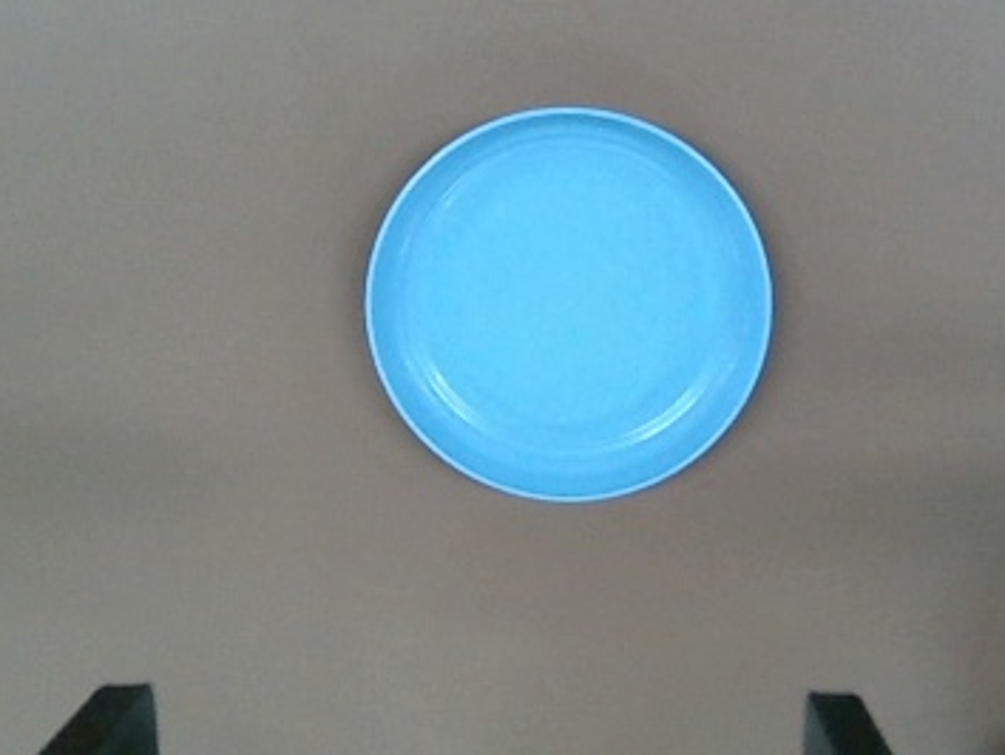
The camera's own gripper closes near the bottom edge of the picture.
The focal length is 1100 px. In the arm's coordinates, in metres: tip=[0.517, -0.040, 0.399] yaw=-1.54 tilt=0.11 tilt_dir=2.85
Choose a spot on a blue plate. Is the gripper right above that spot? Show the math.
Blue plate: pixel (566, 279)
Spot straight below the gripper: (560, 267)
Offset right in the picture ~ 0.004 m
Offset up in the picture ~ -0.006 m
Picture right, in the arm's axes = (cos(yaw), sin(yaw)) = (cos(-1.54), sin(-1.54)) = (0.031, -1.000)
Picture up, in the arm's axes = (-sin(yaw), cos(yaw)) = (1.000, 0.031)
Move = offset right * picture right + offset up * picture up = 0.004 * (0.031, -1.000) + (-0.006) * (1.000, 0.031) = (-0.006, -0.004) m
Goal = tip + move = (0.517, -0.040) + (-0.006, -0.004) = (0.511, -0.044) m
Distance to move = sqrt((-0.006)**2 + (-0.004)**2) = 0.007 m
Lined up (within 0.02 m)? 0.007 < 0.02, so yes
